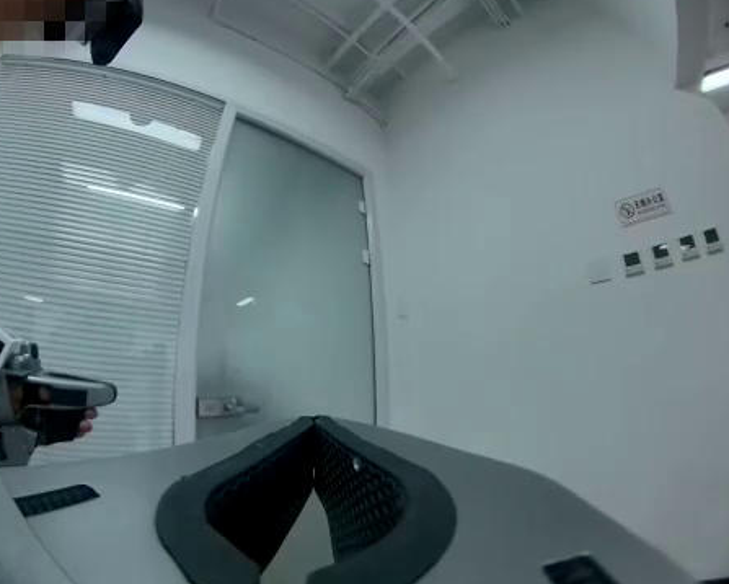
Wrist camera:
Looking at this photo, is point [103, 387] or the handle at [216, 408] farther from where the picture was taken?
handle at [216, 408]
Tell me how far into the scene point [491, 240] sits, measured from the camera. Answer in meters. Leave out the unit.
1.232
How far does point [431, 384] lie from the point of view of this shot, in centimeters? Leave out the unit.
129.8
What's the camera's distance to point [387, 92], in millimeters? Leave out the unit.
2009
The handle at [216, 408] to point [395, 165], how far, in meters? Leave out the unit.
1.911
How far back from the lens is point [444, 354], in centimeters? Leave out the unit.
129.1
